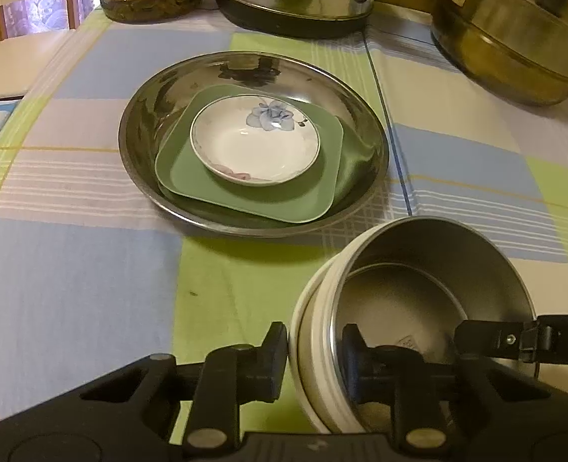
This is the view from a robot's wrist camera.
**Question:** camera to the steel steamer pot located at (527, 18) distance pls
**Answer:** The camera is 0.330 meters from the steel steamer pot located at (527, 18).

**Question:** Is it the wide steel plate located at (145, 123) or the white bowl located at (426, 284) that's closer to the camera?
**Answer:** The white bowl is nearer.

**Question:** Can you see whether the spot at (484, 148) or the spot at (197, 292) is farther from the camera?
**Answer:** Farther: the spot at (484, 148)

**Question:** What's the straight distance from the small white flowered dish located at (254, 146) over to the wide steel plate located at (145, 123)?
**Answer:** 0.092 meters

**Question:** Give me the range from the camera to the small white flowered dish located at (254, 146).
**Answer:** About 0.303 meters from the camera.

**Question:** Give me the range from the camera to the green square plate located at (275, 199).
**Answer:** Maybe 0.275 meters.

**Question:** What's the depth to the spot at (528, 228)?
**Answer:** It's about 0.303 meters away.

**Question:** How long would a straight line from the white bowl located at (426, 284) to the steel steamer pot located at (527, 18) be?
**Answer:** The distance is about 0.387 meters.

